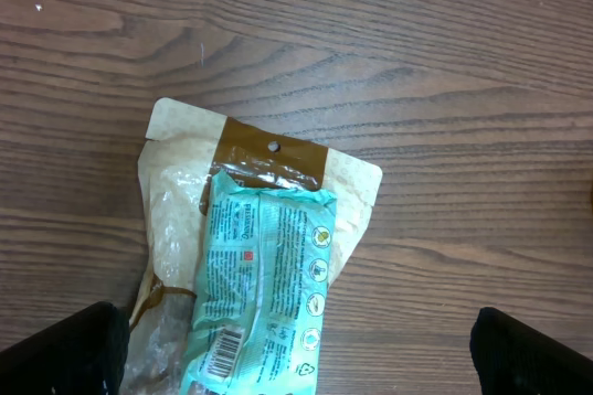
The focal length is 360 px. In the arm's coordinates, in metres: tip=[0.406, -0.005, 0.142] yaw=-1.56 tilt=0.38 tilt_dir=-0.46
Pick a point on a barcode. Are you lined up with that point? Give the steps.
Barcode: at (229, 351)
Spot straight below the gripper: (259, 234)
Offset right in the picture ≈ -0.018 m
Offset up in the picture ≈ -0.064 m
Picture right, in the arm's axes = (cos(yaw), sin(yaw)) = (cos(-1.56), sin(-1.56)) = (0.011, -1.000)
Picture up, in the arm's axes = (-sin(yaw), cos(yaw)) = (1.000, 0.011)
Move = offset right × picture right + offset up × picture up = -0.018 × (0.011, -1.000) + (-0.064) × (1.000, 0.011) = (-0.064, 0.017) m
Target = tip + move = (0.406, -0.005) + (-0.064, 0.017) = (0.342, 0.012) m
Length of the move = √((-0.064)² + 0.017²) = 0.066 m
Lined up (within 0.02 m)? 0.066 ≥ 0.02, so no
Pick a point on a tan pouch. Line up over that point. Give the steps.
Tan pouch: at (178, 207)
Spot straight below the gripper: (259, 234)
Offset right in the picture ≈ -0.046 m
Offset up in the picture ≈ 0.012 m
Picture right, in the arm's axes = (cos(yaw), sin(yaw)) = (cos(-1.56), sin(-1.56)) = (0.011, -1.000)
Picture up, in the arm's axes = (-sin(yaw), cos(yaw)) = (1.000, 0.011)
Move = offset right × picture right + offset up × picture up = -0.046 × (0.011, -1.000) + 0.012 × (1.000, 0.011) = (0.011, 0.046) m
Target = tip + move = (0.406, -0.005) + (0.011, 0.046) = (0.417, 0.041) m
Length of the move = √(0.011² + 0.046²) = 0.047 m
Lined up to begin with (within 0.02 m)? 0.047 ≥ 0.02, so no
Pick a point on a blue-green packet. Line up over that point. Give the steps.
Blue-green packet: at (262, 275)
Spot straight below the gripper: (259, 234)
Offset right in the picture ≈ 0.001 m
Offset up in the picture ≈ -0.023 m
Picture right, in the arm's axes = (cos(yaw), sin(yaw)) = (cos(-1.56), sin(-1.56)) = (0.011, -1.000)
Picture up, in the arm's axes = (-sin(yaw), cos(yaw)) = (1.000, 0.011)
Move = offset right × picture right + offset up × picture up = 0.001 × (0.011, -1.000) + (-0.023) × (1.000, 0.011) = (-0.023, -0.001) m
Target = tip + move = (0.406, -0.005) + (-0.023, -0.001) = (0.383, -0.006) m
Length of the move = √((-0.023)² + (-0.001)²) = 0.023 m
Lined up to begin with (within 0.02 m)? 0.023 ≥ 0.02, so no
